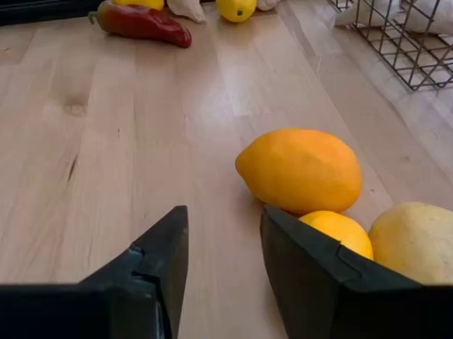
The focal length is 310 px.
The sideways and vertical offset from the gripper's axis to the pale yellow fruit at (429,239) is 10 centimetres right and 3 centimetres down.
Ignoring sideways offset, the orange fruit at (299,169) is ahead of the fingertips along the approach axis by 8 centimetres.
Moving straight along its axis, the tool tip reaches the level of the pale yellow fruit at (429,239) after 3 centimetres.
In the left-right direction, the orange fruit at (299,169) is displaced from the claw by 5 centimetres right.
